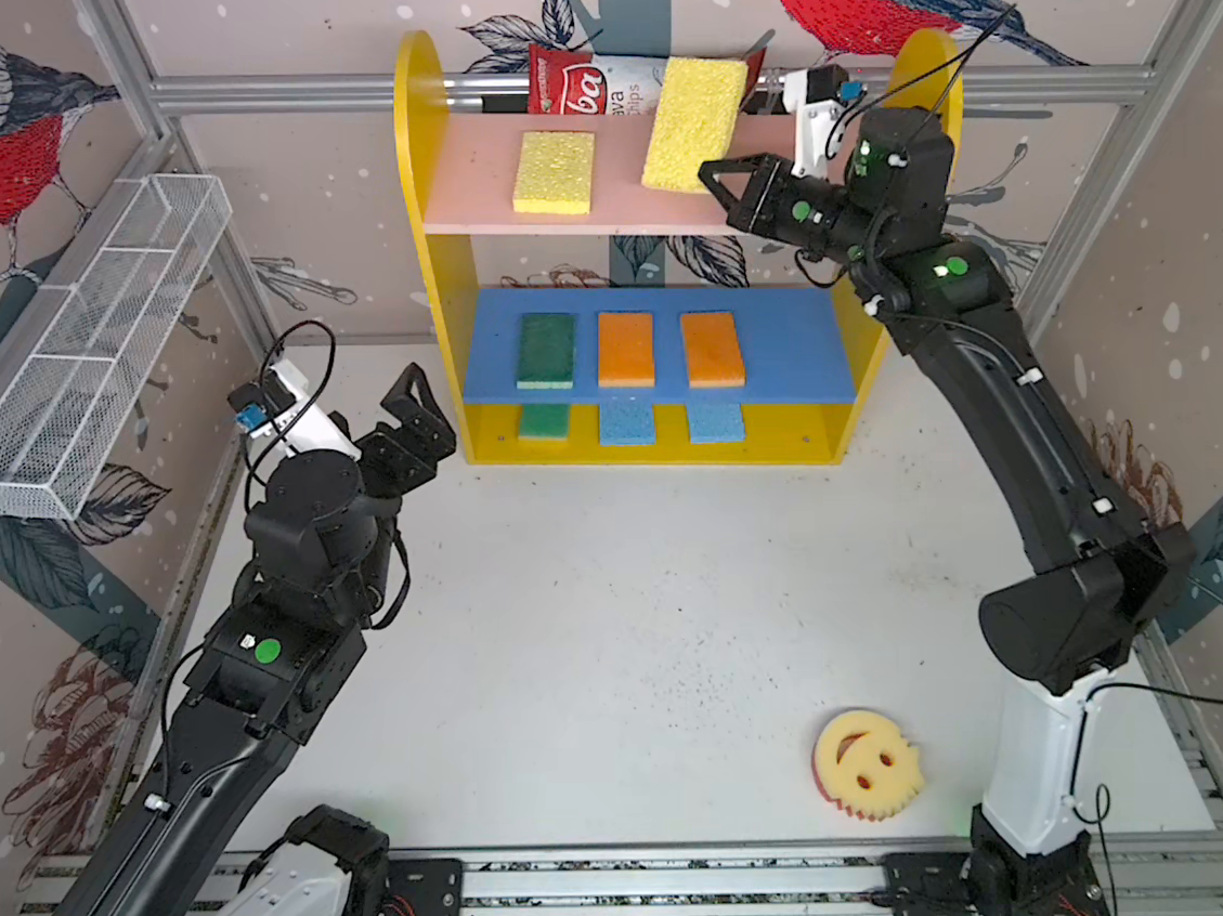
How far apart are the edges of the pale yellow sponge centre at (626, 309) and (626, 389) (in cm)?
12.3
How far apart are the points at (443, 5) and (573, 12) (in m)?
0.149
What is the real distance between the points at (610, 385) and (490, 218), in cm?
29.4
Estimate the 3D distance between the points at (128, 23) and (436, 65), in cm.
36.0
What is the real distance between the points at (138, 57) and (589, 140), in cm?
53.5
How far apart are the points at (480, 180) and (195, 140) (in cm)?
44.1
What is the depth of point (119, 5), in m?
0.867
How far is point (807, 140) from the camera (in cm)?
66.1
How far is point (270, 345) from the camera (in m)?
1.258
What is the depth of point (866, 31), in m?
0.930
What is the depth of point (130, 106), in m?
0.933
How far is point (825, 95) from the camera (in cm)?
64.7
